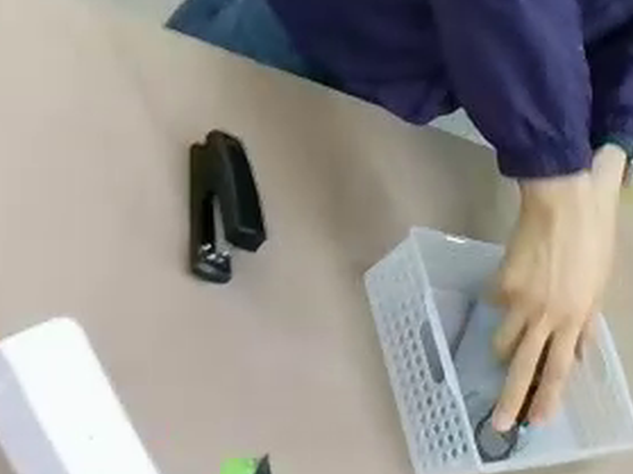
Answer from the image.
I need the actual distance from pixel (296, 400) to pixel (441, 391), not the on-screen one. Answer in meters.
0.116
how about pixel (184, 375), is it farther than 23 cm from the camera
Yes
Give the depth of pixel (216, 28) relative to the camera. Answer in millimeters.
853
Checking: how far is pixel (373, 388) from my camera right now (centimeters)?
66.7
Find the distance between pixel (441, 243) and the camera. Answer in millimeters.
712
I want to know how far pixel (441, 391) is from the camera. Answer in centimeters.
63.4
